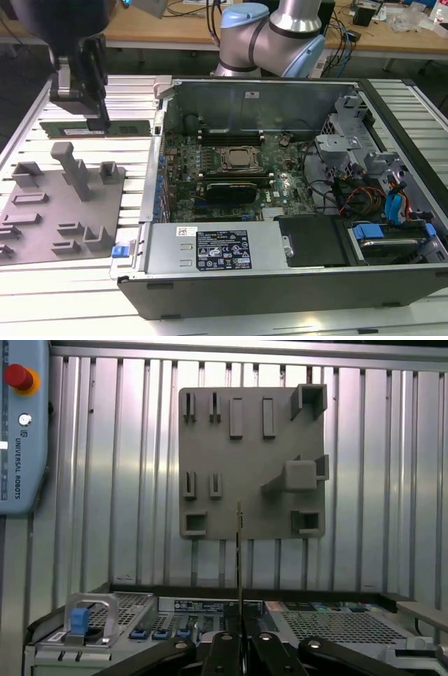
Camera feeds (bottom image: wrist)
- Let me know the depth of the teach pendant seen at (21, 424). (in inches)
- Somewhere near 14.1 inches.
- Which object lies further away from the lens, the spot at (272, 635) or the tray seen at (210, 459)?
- It's the tray seen at (210, 459).
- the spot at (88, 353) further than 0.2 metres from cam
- Yes
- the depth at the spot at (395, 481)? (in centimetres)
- Roughly 40.4 centimetres from the viewpoint.
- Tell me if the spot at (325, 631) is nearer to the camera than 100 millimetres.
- No
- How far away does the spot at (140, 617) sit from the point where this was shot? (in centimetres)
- I'd estimate 29.8 centimetres.
